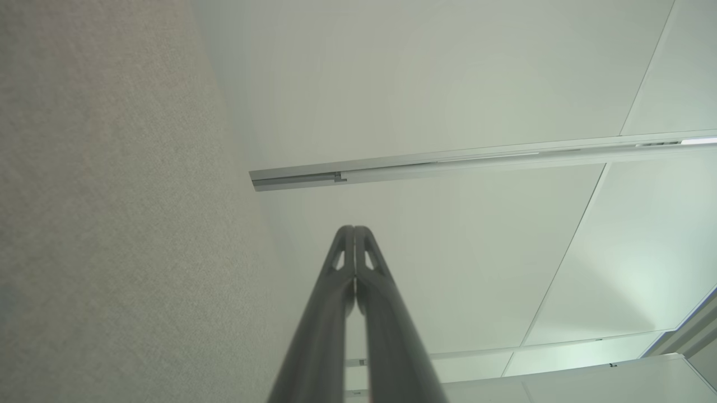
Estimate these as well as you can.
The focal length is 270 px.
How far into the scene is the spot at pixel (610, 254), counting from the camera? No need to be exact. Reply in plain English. In camera coordinates, the spot at pixel (610, 254) has a depth of 1.01 m.
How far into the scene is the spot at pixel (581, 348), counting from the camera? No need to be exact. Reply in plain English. In camera coordinates, the spot at pixel (581, 348) has a depth of 1.31 m.
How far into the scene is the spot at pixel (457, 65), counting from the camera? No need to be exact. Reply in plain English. In camera coordinates, the spot at pixel (457, 65) has a depth of 0.61 m.
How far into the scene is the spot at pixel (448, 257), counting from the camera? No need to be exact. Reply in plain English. In camera coordinates, the spot at pixel (448, 257) has a depth of 0.96 m.
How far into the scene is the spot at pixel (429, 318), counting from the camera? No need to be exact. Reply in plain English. In camera coordinates, the spot at pixel (429, 318) has a depth of 1.15 m.
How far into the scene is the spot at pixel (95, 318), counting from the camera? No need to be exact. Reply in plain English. In camera coordinates, the spot at pixel (95, 318) has a depth of 0.15 m.
